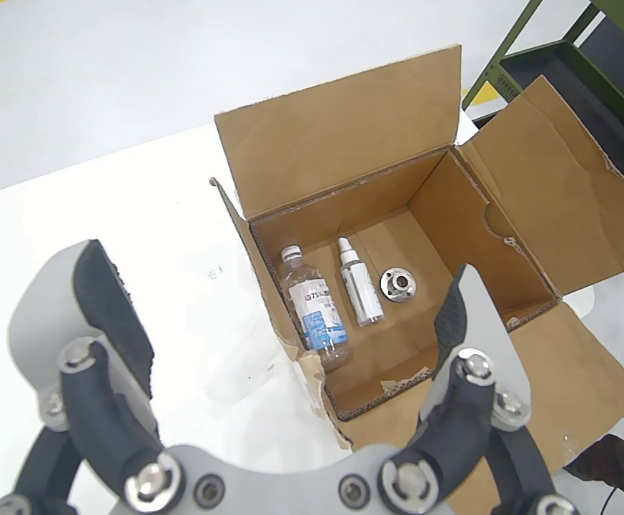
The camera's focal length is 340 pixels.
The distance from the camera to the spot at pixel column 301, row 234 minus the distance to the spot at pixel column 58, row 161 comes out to -69 centimeters.
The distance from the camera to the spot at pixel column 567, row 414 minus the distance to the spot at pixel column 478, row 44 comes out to -144 centimeters.
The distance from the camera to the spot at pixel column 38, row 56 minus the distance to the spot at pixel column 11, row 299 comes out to 88 centimeters.
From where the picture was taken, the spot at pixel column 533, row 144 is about 43 centimeters away.
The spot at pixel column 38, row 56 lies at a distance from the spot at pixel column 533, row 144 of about 190 centimeters.
